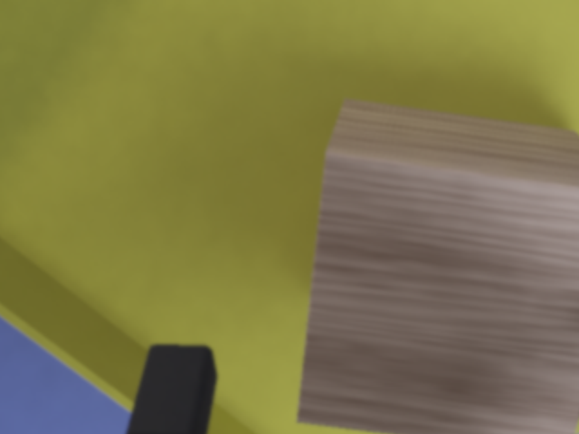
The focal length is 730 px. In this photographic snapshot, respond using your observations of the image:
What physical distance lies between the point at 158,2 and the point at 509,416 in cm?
12.3

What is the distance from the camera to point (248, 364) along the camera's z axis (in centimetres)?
20.9

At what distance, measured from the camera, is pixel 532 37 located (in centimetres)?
17.1

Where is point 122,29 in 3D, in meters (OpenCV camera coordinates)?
(-0.039, -0.044, 0.184)

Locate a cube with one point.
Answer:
[462, 277]

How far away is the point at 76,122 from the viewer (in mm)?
192

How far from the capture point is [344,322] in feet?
0.45

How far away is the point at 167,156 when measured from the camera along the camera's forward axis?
192mm

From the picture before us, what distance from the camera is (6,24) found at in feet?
0.61

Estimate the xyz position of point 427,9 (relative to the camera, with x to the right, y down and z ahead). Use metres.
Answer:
(0.032, -0.048, 0.173)

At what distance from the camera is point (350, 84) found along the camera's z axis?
180mm

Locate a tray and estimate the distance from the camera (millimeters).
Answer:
(207, 82), 185 millimeters

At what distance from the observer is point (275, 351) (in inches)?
8.11
